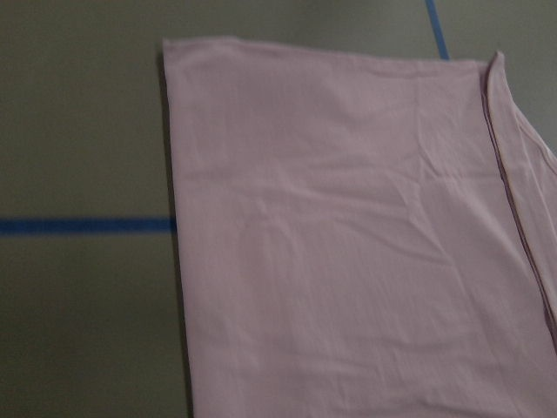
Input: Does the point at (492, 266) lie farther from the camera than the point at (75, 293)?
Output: Yes.
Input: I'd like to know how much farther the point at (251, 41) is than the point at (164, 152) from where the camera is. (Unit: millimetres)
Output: About 51 mm.
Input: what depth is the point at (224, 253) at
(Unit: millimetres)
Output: About 248 mm.
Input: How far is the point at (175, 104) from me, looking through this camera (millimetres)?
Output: About 276 mm.
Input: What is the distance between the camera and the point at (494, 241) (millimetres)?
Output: About 316 mm.
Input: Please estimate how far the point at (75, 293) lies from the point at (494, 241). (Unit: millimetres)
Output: About 296 mm.
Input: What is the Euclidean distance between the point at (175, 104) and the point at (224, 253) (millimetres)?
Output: About 109 mm.
